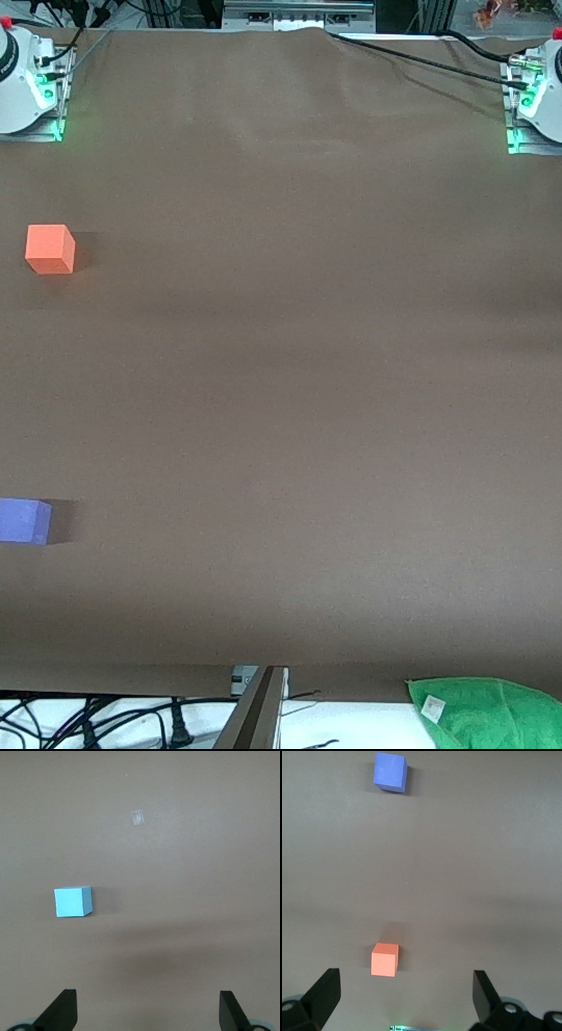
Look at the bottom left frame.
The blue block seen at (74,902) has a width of 8 cm.
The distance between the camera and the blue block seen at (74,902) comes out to 51 cm.
